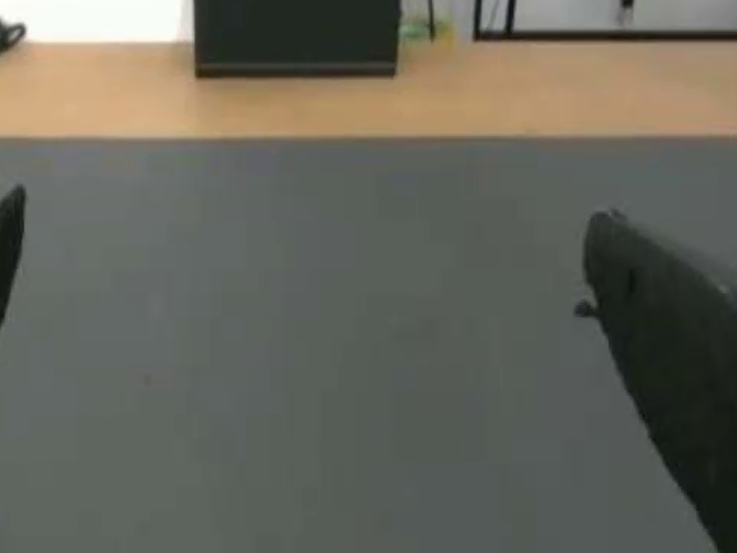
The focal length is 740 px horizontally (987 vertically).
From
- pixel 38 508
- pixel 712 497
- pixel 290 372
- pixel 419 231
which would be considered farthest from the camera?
pixel 419 231

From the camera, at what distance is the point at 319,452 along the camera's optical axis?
33.2 cm

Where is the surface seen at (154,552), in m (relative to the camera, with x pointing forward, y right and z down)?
(0.282, -0.084, 0.081)

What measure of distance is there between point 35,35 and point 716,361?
831 millimetres

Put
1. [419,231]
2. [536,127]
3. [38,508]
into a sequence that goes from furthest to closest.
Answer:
[536,127] → [419,231] → [38,508]

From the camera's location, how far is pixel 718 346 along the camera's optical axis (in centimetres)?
10.7

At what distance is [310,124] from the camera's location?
0.632 metres

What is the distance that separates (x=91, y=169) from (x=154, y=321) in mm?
182

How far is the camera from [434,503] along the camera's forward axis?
0.318 m

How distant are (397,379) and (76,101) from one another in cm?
41.8

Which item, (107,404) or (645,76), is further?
(645,76)

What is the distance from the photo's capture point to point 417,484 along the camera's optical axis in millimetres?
325

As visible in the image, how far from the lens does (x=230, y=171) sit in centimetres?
54.2

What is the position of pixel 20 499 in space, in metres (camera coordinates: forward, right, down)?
(0.292, -0.146, 0.071)

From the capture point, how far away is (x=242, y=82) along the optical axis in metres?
0.710

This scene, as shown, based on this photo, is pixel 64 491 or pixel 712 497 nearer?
pixel 712 497

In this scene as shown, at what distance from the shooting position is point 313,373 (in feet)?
1.226

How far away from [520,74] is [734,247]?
1.006ft

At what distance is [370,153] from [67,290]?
265mm

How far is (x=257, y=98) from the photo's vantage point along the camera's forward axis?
67.3cm

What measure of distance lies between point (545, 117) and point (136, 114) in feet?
1.187

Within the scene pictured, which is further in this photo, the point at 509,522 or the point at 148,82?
the point at 148,82

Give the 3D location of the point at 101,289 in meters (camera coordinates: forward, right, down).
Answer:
(0.412, -0.156, 0.006)
